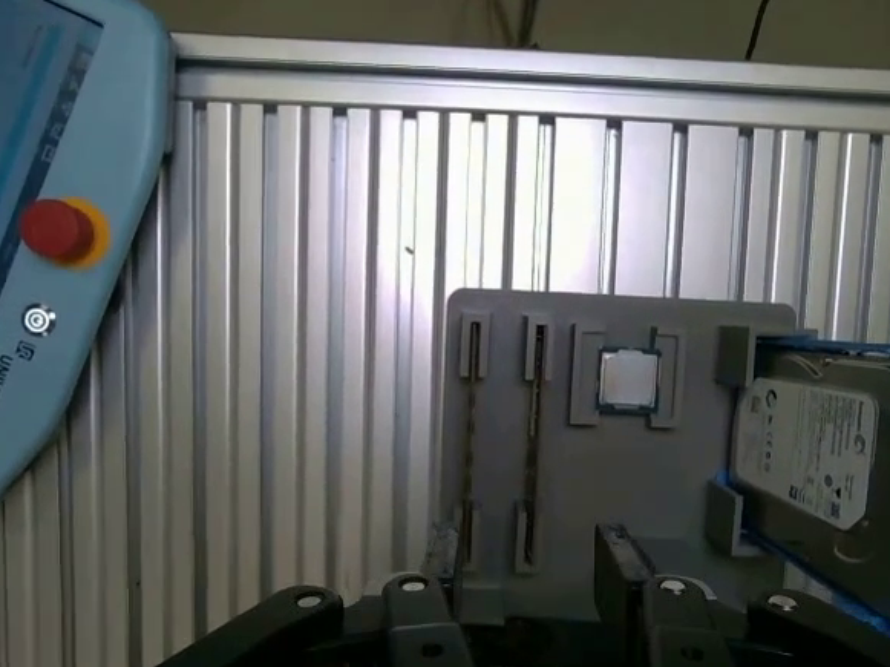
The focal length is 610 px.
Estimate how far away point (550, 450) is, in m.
0.36
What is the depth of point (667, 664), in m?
0.08
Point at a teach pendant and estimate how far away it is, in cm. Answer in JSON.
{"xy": [54, 229], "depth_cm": 29.6}
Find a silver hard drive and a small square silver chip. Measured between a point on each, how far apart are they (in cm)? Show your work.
Silver hard drive: at (829, 460), depth: about 26.5 cm
Small square silver chip: at (627, 379), depth: about 34.4 cm
Difference across the image: about 7.9 cm
Depth difference = 34.4 - 26.5 = 7.9 cm
Straight-line distance = sqrt(difference across the image^2 + depth difference^2) = sqrt(7.9^2 + 7.9^2) = 11.2 cm
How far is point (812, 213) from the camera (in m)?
0.36
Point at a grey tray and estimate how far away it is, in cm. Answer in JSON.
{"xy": [683, 328], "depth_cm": 35.2}
